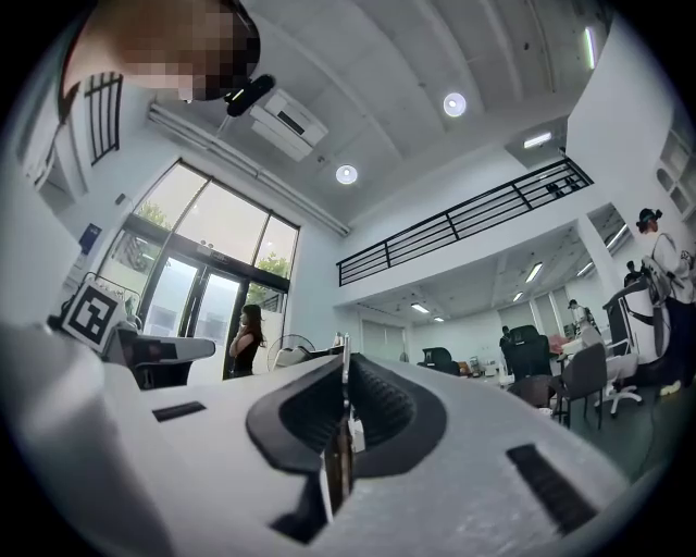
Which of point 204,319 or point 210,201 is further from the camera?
point 210,201

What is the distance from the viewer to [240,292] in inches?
109.69

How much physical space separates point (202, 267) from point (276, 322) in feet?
5.95

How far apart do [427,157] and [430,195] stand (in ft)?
4.07

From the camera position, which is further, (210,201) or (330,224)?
(330,224)

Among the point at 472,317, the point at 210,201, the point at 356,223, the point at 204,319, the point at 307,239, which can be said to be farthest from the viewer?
the point at 472,317

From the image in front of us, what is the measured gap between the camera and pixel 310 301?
3.66 m

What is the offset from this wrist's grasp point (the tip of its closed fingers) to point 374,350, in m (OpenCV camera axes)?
(0.806, 2.439, 4.794)

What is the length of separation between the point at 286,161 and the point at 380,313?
18.958 feet

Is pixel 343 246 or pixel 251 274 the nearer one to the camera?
pixel 251 274

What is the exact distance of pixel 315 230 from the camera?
4621mm

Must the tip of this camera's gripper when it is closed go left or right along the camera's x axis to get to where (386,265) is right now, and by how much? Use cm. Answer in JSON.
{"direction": "right", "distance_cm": 84.8}

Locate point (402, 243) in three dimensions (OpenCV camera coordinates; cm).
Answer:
(120.4, -67.8, 356.1)

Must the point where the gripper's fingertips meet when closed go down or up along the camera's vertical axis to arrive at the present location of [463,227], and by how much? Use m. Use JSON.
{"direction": "up", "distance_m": 0.911}

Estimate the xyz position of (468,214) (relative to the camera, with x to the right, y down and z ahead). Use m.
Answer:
(2.310, -1.136, 2.679)

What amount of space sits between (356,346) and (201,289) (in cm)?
380.1

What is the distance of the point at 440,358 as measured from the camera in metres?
1.33

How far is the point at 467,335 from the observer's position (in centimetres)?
544.1

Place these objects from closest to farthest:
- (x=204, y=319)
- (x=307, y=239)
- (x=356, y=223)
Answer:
(x=204, y=319) → (x=307, y=239) → (x=356, y=223)

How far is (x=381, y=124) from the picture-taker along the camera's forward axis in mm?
3346

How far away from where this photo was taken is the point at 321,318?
12.234 ft

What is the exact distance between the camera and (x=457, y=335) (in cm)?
570.2

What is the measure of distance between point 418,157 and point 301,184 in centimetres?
348.9

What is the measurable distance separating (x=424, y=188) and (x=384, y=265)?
2.21m

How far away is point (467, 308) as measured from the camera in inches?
200.20

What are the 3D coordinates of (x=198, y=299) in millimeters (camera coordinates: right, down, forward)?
(-2591, 458, 2190)

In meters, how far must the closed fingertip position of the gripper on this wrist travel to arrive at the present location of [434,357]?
1.70
